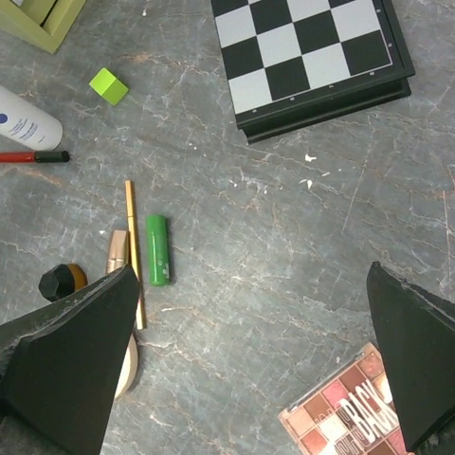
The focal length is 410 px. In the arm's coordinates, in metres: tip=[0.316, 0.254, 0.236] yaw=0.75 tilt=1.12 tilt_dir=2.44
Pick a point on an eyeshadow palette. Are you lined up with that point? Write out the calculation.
Eyeshadow palette: pixel (339, 421)
Going straight down, the gripper lands at: (315, 301)
Gap right in the picture ≈ 0.018 m
Gap up in the picture ≈ -0.097 m
Picture right, in the arm's axes = (cos(yaw), sin(yaw)) = (cos(0.75), sin(0.75)) = (0.732, 0.682)
Picture up, in the arm's axes = (-sin(yaw), cos(yaw)) = (-0.682, 0.732)
Move = gap right × picture right + gap up × picture up = 0.018 × (0.732, 0.682) + (-0.097) × (-0.682, 0.732) = (0.079, -0.059) m
Target = tip + move = (0.316, 0.254) + (0.079, -0.059) = (0.395, 0.195) m
Length of the move = √(0.079² + (-0.059)²) = 0.099 m
Lined up (within 0.02 m)? 0.099 ≥ 0.02, so no
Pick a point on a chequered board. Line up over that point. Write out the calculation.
Chequered board: pixel (300, 45)
Going straight down, the gripper lands at: (315, 301)
Gap right in the picture ≈ 0.000 m
Gap up in the picture ≈ 0.226 m
Picture right, in the arm's axes = (cos(yaw), sin(yaw)) = (cos(0.75), sin(0.75)) = (0.732, 0.682)
Picture up, in the arm's axes = (-sin(yaw), cos(yaw)) = (-0.682, 0.732)
Move = gap right × picture right + gap up × picture up = 0.000 × (0.732, 0.682) + 0.226 × (-0.682, 0.732) = (-0.154, 0.165) m
Target = tip + move = (0.316, 0.254) + (-0.154, 0.165) = (0.162, 0.419) m
Length of the move = √((-0.154)² + 0.165²) = 0.226 m
Lined up before the move (within 0.02 m)? 0.226 ≥ 0.02, so no
